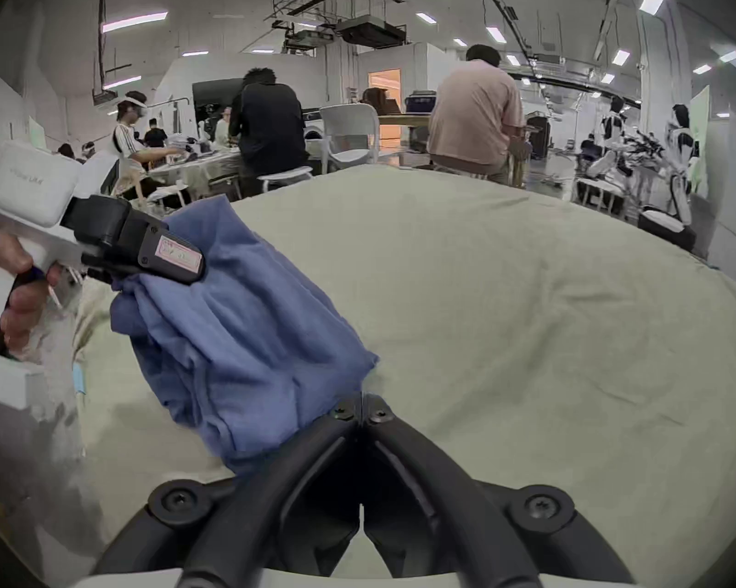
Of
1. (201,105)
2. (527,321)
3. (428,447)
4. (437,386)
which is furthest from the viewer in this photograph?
(201,105)

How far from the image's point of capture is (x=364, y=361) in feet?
0.593

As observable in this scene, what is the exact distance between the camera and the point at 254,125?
1.038 m

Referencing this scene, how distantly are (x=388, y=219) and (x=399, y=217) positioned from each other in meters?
0.023

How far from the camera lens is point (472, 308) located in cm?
27.3

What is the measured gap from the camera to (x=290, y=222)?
1.698ft

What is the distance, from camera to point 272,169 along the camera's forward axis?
3.911ft

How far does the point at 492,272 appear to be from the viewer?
333 mm

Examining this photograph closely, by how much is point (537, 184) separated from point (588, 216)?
11.397ft

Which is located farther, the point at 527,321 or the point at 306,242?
the point at 306,242

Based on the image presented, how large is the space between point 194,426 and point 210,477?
47 mm

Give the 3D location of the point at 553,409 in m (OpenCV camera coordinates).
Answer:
(0.150, 0.096, 0.165)

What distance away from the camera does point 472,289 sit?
30.3 centimetres

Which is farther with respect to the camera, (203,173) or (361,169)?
(203,173)

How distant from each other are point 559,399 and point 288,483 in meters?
0.219

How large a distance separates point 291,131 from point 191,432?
56.43 inches

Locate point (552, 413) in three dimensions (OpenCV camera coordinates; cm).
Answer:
(14.8, 9.8, 16.3)

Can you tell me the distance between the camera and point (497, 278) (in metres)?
0.320

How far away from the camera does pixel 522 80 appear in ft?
14.848

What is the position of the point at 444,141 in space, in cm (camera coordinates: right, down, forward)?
(38.6, -75.7, 112.5)

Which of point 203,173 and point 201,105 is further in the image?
point 201,105

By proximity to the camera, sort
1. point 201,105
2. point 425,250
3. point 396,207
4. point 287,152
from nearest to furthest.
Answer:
1. point 425,250
2. point 396,207
3. point 287,152
4. point 201,105

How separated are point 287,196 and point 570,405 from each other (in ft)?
2.589
